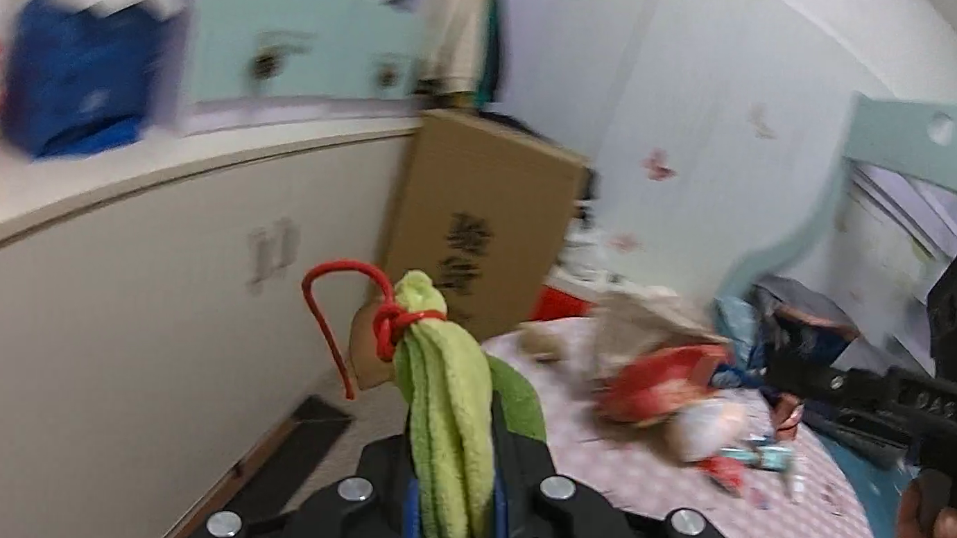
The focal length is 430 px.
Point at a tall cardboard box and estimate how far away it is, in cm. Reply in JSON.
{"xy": [483, 206], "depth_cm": 105.9}
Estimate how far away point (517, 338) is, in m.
0.42
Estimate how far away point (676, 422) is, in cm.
31.6
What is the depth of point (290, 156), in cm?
64.5
